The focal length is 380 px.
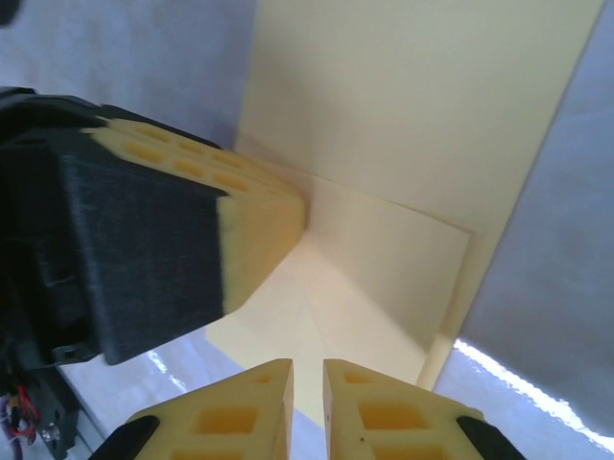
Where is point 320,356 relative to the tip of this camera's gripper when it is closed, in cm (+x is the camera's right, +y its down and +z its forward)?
(0.4, 0.8, 4.0)

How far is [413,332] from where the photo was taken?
0.370 feet

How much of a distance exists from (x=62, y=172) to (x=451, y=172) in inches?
3.51

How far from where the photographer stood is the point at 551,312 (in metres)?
0.092

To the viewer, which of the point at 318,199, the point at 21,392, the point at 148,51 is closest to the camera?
the point at 318,199

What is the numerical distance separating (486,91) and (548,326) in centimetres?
6.0

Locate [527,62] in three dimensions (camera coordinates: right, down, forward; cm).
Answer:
(5.1, -4.0, 8.6)

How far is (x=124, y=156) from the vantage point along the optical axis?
8.1cm

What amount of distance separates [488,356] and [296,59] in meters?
0.105

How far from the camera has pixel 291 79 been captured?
0.401ft

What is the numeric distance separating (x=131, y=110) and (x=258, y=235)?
114mm

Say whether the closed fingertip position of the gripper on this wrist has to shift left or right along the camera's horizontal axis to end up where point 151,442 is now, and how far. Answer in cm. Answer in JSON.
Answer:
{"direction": "left", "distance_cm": 2.4}

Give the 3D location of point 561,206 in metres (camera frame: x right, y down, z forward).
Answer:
(0.059, -0.006, 0.087)

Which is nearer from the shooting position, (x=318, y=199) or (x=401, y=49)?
(x=401, y=49)

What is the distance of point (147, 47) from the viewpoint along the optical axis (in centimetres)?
15.9

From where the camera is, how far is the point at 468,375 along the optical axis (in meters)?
0.106

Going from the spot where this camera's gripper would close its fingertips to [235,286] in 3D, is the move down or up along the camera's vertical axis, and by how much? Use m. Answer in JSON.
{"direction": "up", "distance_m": 0.022}

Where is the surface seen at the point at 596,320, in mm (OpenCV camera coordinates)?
(67, 20, 87)

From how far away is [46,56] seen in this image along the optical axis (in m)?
0.209

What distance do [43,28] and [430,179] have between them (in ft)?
0.748

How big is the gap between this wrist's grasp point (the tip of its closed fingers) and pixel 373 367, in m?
0.037

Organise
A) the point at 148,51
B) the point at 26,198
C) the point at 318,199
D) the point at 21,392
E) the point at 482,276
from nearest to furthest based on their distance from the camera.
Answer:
the point at 26,198
the point at 482,276
the point at 318,199
the point at 148,51
the point at 21,392

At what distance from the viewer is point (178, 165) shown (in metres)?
0.093

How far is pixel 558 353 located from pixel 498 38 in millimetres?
78

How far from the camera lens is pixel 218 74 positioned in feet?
0.457

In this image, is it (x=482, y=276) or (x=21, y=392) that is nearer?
(x=482, y=276)
